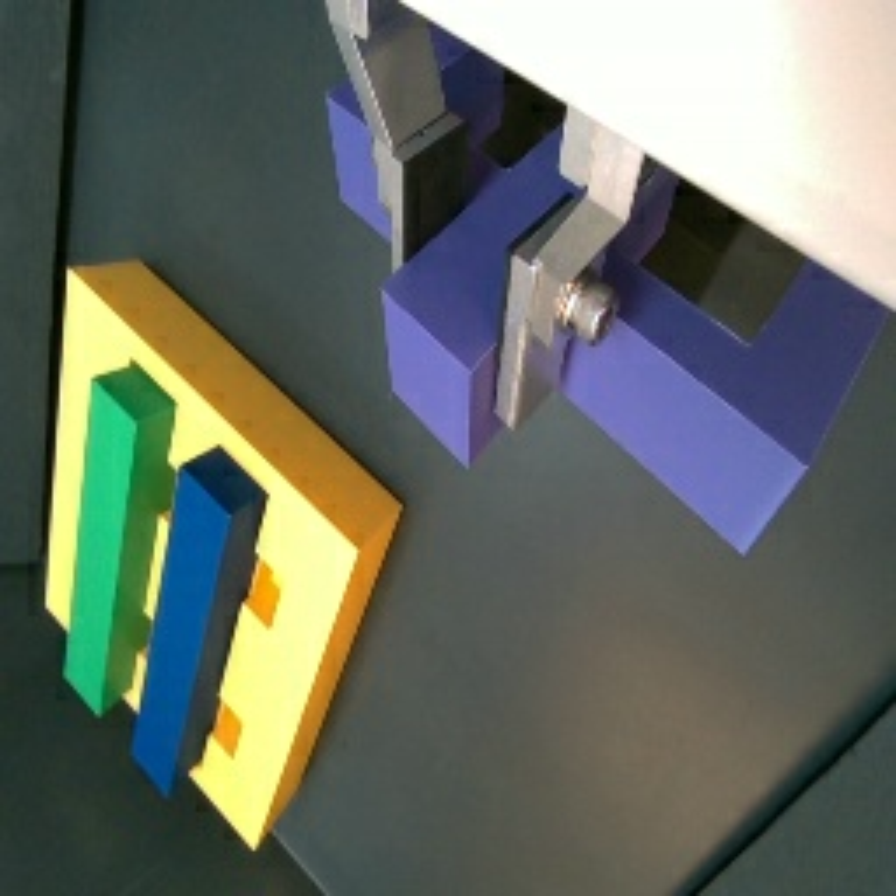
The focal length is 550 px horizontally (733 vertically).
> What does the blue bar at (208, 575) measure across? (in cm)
Around 4.5 centimetres across.
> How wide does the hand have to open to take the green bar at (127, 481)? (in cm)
Around 4.6 centimetres across.
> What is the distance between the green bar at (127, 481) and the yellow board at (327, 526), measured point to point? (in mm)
Roughly 125 millimetres in a straight line.
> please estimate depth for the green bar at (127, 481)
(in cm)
The camera is 31.8 centimetres from the green bar at (127, 481).
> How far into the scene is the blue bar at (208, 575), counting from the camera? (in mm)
305 millimetres, roughly.
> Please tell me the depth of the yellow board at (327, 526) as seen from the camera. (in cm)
29.5 centimetres, roughly.
